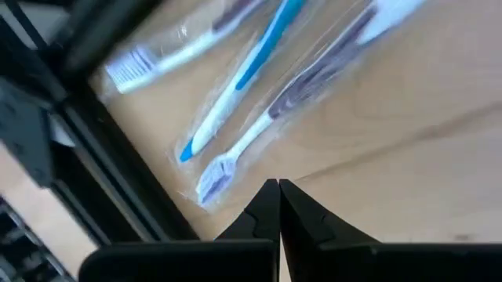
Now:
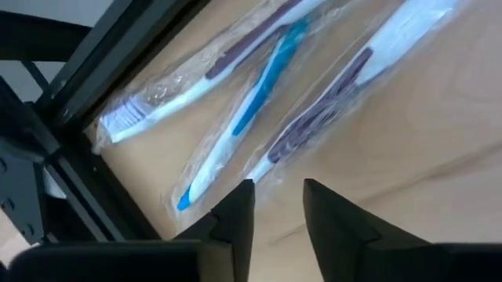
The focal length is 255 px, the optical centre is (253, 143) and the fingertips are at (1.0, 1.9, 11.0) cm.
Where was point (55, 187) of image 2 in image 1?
[62, 134]
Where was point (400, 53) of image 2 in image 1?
[405, 12]
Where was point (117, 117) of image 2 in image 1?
[124, 67]
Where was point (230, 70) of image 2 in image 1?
[238, 22]
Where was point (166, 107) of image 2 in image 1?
[173, 59]
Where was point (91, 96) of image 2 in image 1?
[96, 44]
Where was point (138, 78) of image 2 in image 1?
[142, 29]
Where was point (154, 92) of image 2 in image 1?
[161, 42]
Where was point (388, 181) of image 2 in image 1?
[381, 140]
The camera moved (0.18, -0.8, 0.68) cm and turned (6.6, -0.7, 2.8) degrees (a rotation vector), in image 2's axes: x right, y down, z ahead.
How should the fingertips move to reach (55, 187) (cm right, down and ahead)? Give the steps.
Match in image 1: (62, 134)
Lens distortion: small, but the shift is too small to rely on once the turn is undone
Depth by eye ≈ 15.3 cm
Right of the camera ≈ -12.1 cm
Down from the camera ≈ 2.7 cm
Offset = (right, down, depth) - fingertips = (-12.1, 2.7, 15.3) - (1.0, 1.9, 11.0) = (-13.1, 0.8, 4.3) cm
If I closed now, would that point be between the fingertips? no
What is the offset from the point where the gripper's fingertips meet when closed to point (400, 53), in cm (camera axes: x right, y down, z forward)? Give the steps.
Match in image 1: (405, 12)
Lens distortion: small, but the shift is too small to rely on once the turn is undone
Depth by eye ≈ 9.6 cm
Right of the camera = (x - centre x) × depth / focal length = (400 - 253) × 9.6 / 255 = 5.5 cm
Down from the camera = (y - centre y) × depth / focal length = (53 - 143) × 9.6 / 255 = -3.4 cm
Offset = (right, down, depth) - fingertips = (5.5, -3.4, 9.6) - (1.0, 1.9, 11.0) = (4.5, -5.3, -1.4) cm
If I closed now, would that point be between the fingertips? no
